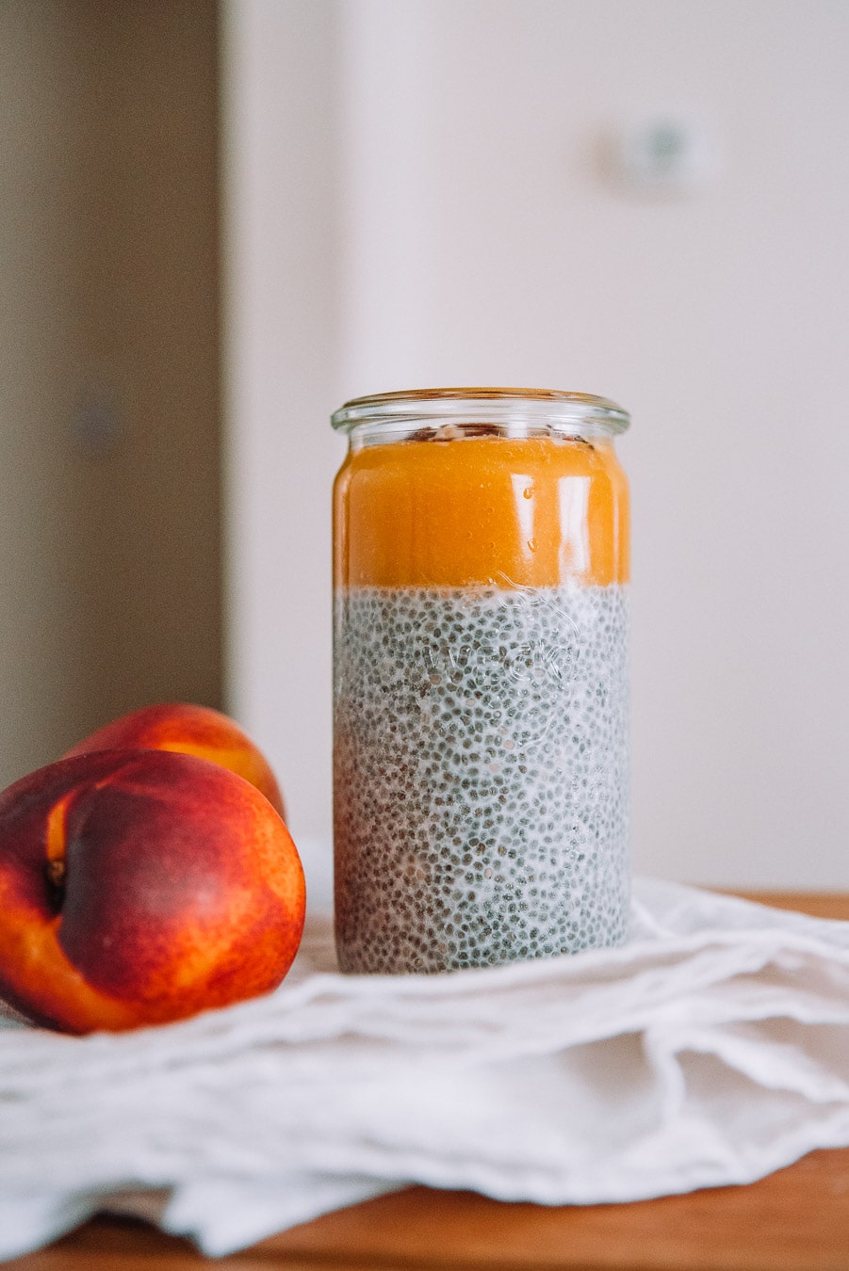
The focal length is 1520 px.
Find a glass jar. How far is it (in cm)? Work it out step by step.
Position in the image: (480, 679)
Edge pixels: (475, 963), (485, 389)
Size in the image = √((485 - 475)² + (963 - 389)²) = 574 px
Physical size ≈ 12.8 cm
Distance from the camera = focal length × physical size / size in the image = 1520 × 12.8 / 574 = 33.9 cm
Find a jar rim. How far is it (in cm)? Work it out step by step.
Position in the image: (481, 409)
Edge pixels: (336, 410), (627, 410)
Size in the image = 627 - 336 = 291 px
Physical size ≈ 6.6 cm
Distance from the camera = focal length × physical size / size in the image = 1520 × 6.6 / 291 = 34.5 cm
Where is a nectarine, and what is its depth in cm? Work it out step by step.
Position in the image: (189, 740)
Edge pixels: (106, 725), (274, 776)
Size in the image = √((274 - 106)² + (776 - 725)²) = 176 px
Physical size ≈ 4.5 cm
Distance from the camera = focal length × physical size / size in the image = 1520 × 4.5 / 176 = 38.9 cm
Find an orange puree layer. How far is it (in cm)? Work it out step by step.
Position in the image: (481, 515)
Edge pixels: (334, 518), (627, 510)
Size in the image = √((627 - 334)² + (518 - 510)²) = 293 px
Physical size ≈ 6.5 cm
Distance from the camera = focal length × physical size / size in the image = 1520 × 6.5 / 293 = 33.7 cm
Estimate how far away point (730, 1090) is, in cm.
30.7
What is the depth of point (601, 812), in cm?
34.7
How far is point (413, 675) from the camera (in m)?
0.336
